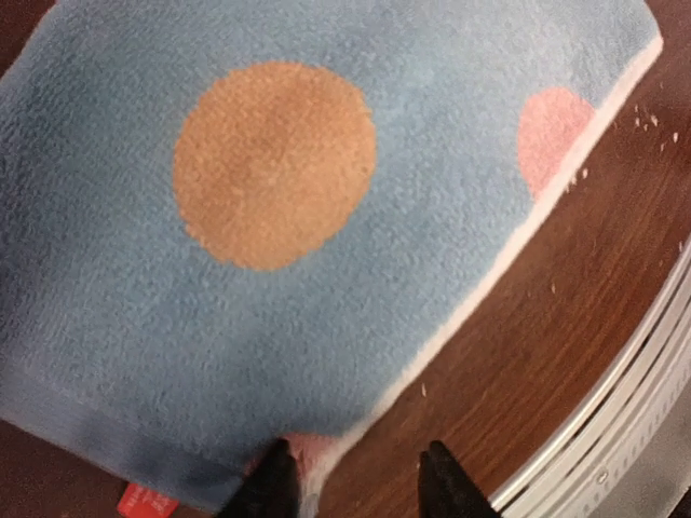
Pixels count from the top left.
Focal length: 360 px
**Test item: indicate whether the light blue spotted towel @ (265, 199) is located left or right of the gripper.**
left

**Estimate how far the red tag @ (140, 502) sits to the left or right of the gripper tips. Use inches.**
left by 2.8 inches

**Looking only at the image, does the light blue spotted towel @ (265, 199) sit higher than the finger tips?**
yes

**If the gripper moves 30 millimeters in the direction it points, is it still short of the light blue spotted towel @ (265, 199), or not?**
no

